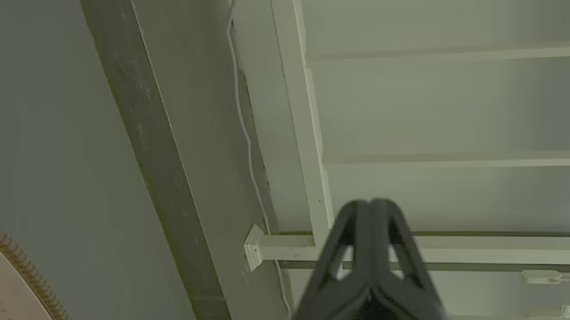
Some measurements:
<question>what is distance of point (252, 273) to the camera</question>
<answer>Approx. 1.053 meters</answer>
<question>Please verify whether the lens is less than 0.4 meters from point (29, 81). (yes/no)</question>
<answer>No</answer>
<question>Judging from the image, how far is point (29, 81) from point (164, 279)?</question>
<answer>Approx. 0.392 meters</answer>
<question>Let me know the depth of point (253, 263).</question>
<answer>Approx. 1.032 meters</answer>
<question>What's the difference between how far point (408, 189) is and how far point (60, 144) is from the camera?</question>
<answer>Approx. 0.375 meters</answer>
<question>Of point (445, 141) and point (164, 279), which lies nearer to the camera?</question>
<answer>Point (164, 279)</answer>
